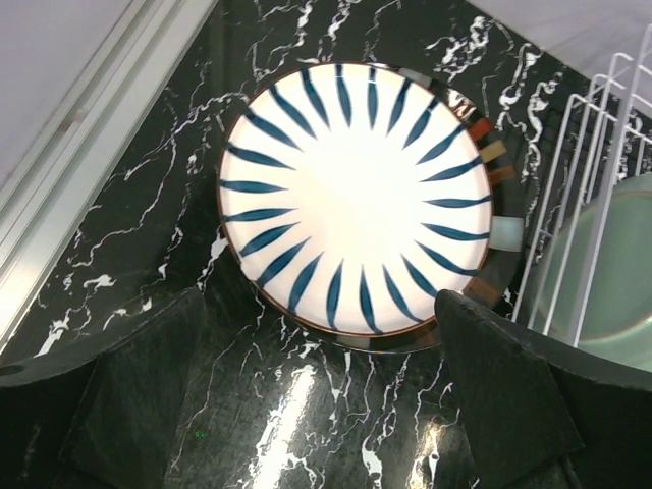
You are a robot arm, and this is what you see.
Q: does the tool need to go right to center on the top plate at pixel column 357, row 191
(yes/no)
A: Yes.
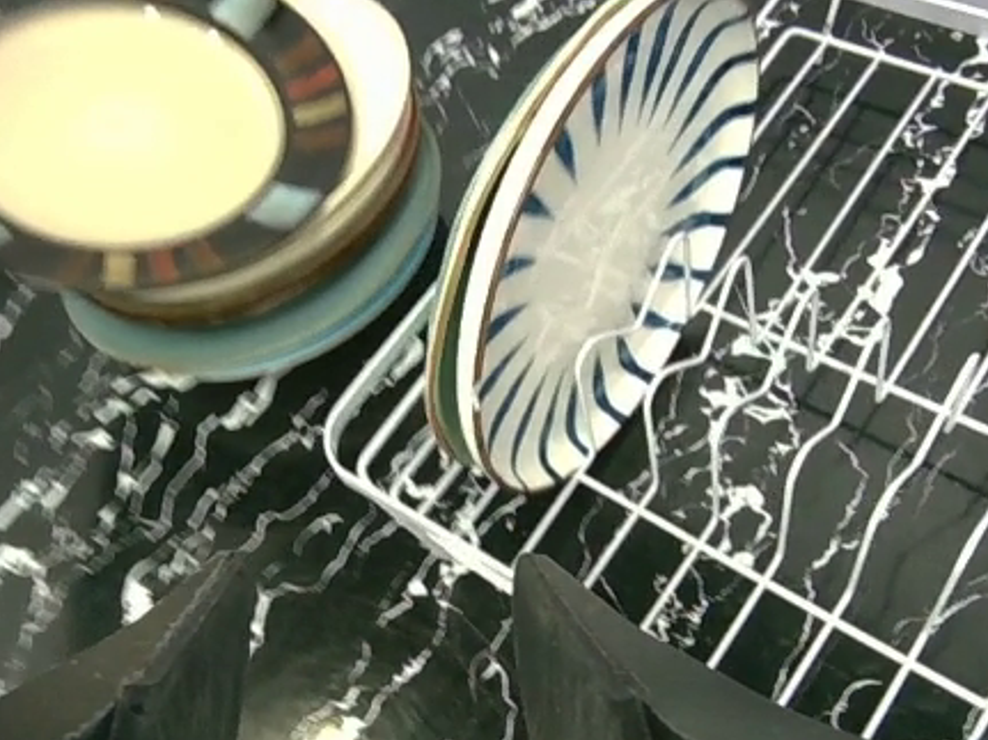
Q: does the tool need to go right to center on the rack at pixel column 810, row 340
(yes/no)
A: Yes.
